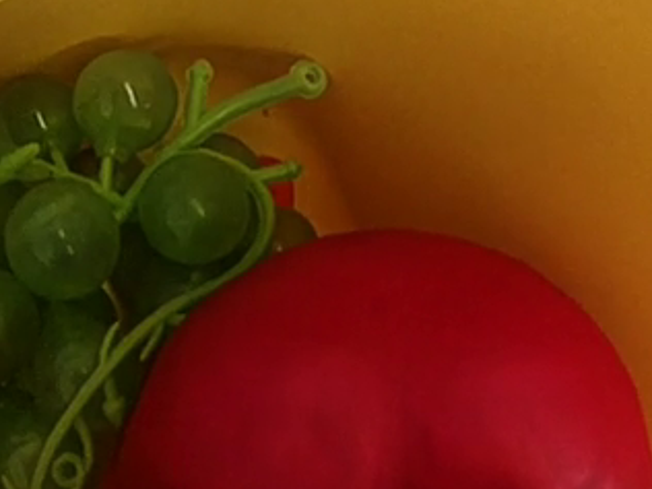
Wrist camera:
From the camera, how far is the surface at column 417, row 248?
9 cm
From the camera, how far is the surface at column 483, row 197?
11 cm
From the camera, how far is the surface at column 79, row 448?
10 cm
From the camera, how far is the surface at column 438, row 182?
12 cm
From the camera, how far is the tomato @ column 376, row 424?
7 cm
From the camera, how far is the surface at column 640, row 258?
9 cm
